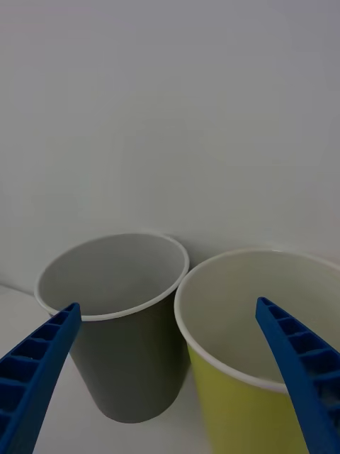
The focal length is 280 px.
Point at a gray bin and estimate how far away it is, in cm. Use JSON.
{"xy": [131, 369], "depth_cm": 35.0}
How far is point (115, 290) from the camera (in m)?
0.47
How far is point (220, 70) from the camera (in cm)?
32.4
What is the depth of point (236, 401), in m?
0.24
